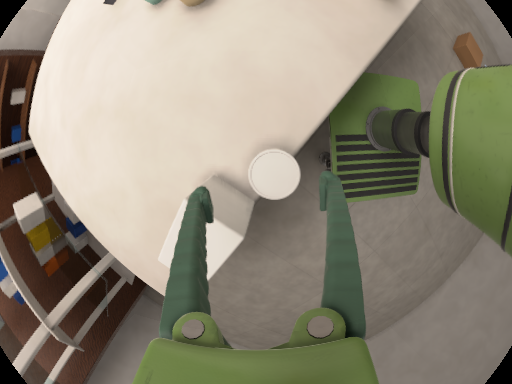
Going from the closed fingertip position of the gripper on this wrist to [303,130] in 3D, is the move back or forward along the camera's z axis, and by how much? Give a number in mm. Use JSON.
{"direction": "forward", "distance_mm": 187}

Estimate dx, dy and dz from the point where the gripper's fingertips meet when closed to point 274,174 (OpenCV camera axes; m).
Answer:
(0.029, -0.039, 0.156)

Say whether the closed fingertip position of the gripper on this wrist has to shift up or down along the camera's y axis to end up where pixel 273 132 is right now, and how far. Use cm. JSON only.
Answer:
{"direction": "up", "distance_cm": 14.9}

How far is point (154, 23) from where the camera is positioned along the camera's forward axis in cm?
32.7

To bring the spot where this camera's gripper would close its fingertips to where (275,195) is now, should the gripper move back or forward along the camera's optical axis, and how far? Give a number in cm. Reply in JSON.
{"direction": "forward", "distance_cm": 17.2}

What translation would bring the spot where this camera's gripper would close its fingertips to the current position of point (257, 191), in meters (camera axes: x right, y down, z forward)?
(-0.008, -0.002, 0.172)

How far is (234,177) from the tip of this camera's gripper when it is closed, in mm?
263

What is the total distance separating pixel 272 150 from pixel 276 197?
0.106 meters

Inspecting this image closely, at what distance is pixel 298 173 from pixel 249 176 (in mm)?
107

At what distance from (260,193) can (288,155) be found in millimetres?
106

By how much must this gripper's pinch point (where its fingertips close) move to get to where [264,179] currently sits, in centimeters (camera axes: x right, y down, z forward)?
(0.7, -2.9, 16.2)

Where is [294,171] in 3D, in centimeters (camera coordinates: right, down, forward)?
(8.3, -4.4, 38.2)

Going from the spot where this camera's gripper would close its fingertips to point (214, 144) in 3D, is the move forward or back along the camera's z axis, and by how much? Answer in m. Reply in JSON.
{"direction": "forward", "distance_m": 0.224}

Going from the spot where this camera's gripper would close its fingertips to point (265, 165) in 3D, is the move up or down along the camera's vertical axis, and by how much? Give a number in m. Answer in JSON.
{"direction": "up", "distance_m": 0.058}

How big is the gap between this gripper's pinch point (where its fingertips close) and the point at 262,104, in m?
0.279

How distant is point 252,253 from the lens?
5.044 ft

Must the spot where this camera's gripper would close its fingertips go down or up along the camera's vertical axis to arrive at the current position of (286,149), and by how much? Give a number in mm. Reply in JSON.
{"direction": "up", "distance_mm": 109}

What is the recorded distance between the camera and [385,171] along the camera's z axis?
0.669 m

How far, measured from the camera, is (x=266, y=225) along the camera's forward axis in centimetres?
142.0

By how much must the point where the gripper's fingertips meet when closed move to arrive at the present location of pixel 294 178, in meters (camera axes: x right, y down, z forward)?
(0.073, -0.031, 0.154)
